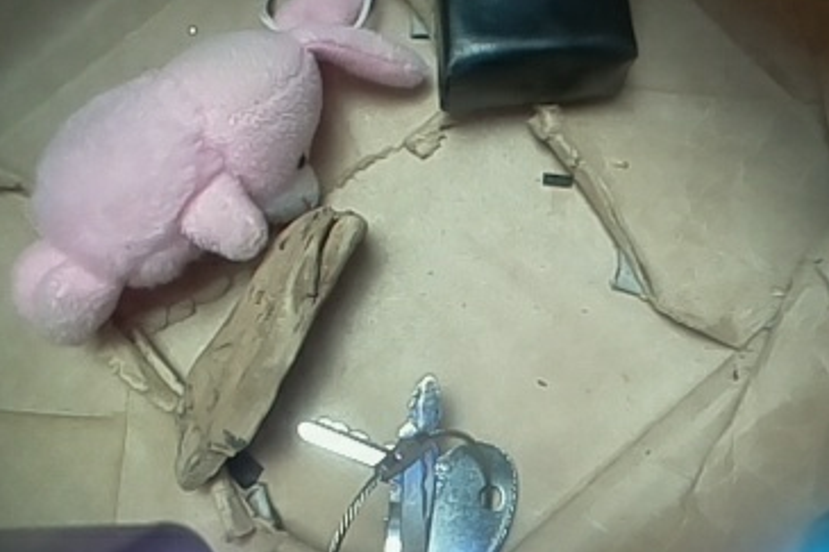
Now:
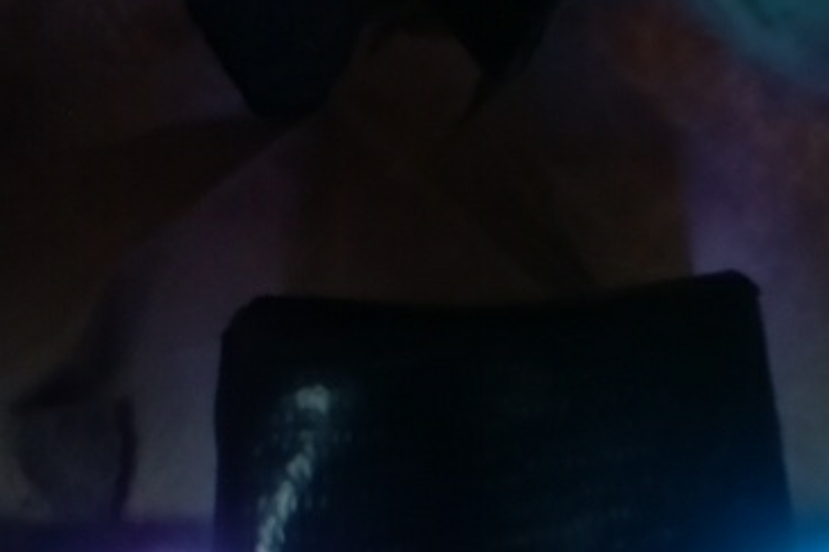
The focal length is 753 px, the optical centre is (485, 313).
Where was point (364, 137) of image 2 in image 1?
out of view
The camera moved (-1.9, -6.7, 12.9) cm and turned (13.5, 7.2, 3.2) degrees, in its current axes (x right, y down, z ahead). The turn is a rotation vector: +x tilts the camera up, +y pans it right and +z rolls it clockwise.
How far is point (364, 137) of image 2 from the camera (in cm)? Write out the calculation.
Match in image 1: out of view, so can't triangulate
Depth by eye ~ 7.5 cm
